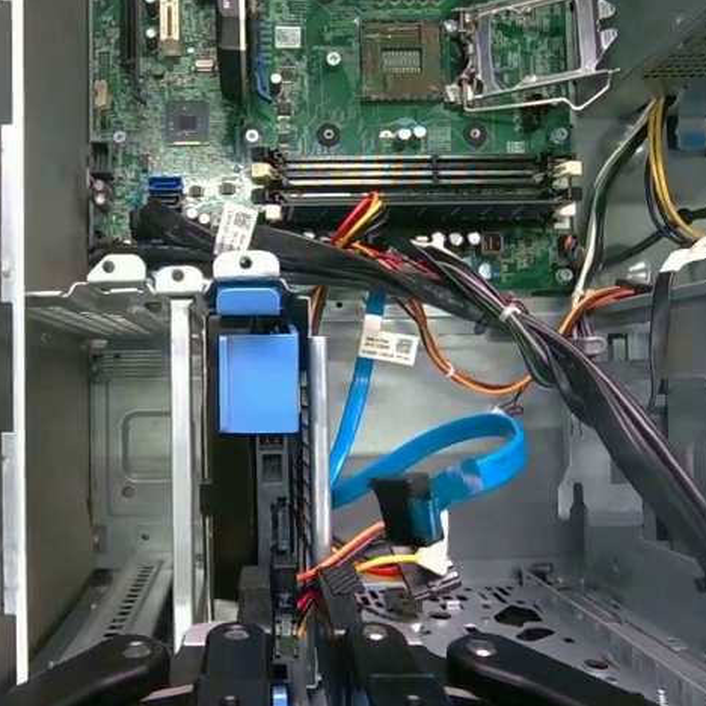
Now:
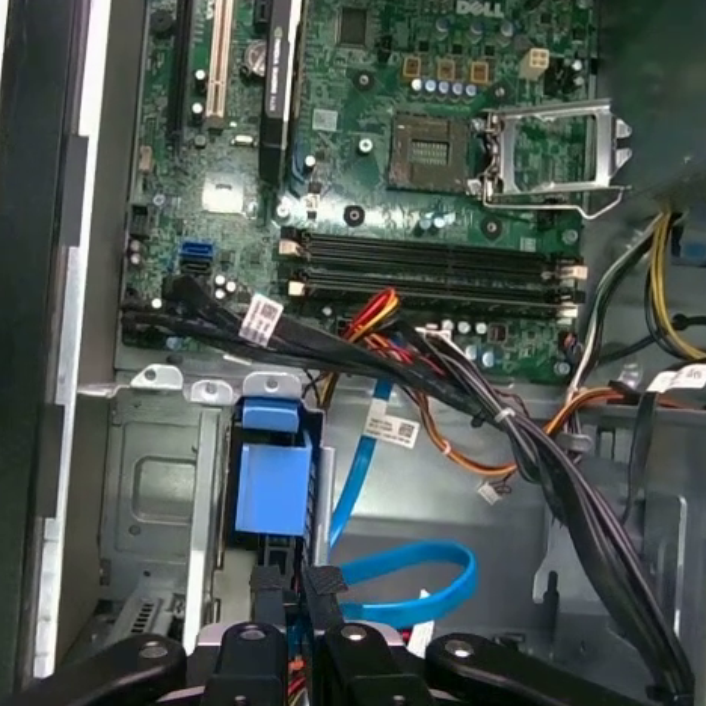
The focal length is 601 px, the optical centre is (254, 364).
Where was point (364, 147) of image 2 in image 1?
[332, 60]
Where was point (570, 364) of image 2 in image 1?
[573, 269]
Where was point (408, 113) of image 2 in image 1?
[375, 21]
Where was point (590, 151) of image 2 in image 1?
[572, 43]
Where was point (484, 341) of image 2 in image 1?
[479, 253]
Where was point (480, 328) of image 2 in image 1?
[473, 238]
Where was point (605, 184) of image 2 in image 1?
[592, 70]
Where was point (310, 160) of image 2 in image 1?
[275, 78]
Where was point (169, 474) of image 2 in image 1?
[158, 429]
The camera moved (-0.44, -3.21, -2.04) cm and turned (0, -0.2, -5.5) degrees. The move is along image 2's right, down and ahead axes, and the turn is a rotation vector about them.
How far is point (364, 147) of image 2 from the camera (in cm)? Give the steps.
In image 1: (332, 60)
Lens distortion: small
Without the rotation = (332, 60) rotated by (0, 0.2, 5.5) degrees = (363, 69)
Parallax in y = 69 - 147 = -78 px
Pixels from centre = 69 - 364 = -295 px
Depth = (focal length × move down - pixels from centre × move ahead) / parallax = (601 × (-3.21) - (-295) × (-2.04)) / (-78) = (-1929.21 - 601.8) / (-78) = -2531.01 / (-78) = 32.4 cm
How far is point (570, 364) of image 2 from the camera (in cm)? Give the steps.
In image 1: (573, 269)
Lens distortion: small
Without the rotation = (573, 269) rotated by (0, 0.2, 5.5) degrees = (583, 300)
Parallax in y = 300 - 364 = -64 px
Pixels from centre = 300 - 364 = -64 px
Depth = (focal length × move down - pixels from centre × move ahead) / parallax = (601 × (-3.21) - (-64) × (-2.04)) / (-64) = (-1929.21 - 130.56) / (-64) = -2059.77 / (-64) = 32.2 cm
